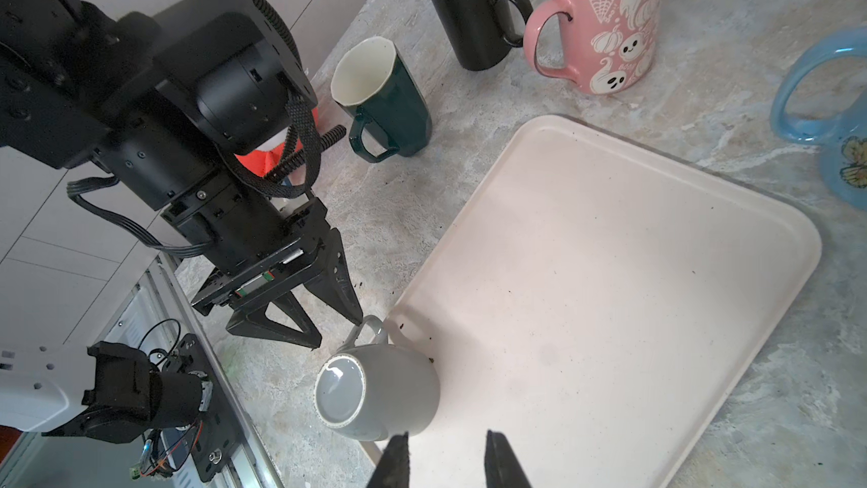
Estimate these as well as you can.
The teal handle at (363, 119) is out of line with the gripper, and to fix that it must be moved in the image to the right.
Looking at the dark green mug, you'd find the gripper off to the right in this shot.
